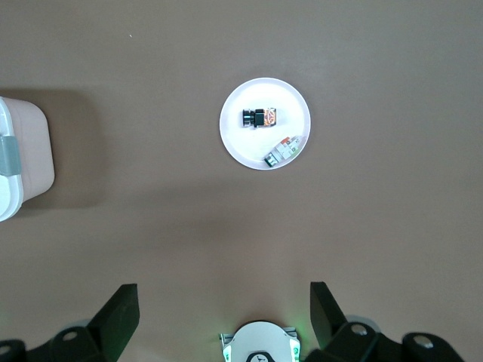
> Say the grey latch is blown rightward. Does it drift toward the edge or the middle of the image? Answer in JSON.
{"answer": "the middle"}
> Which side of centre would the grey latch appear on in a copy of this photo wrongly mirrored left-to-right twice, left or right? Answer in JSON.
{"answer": "left"}
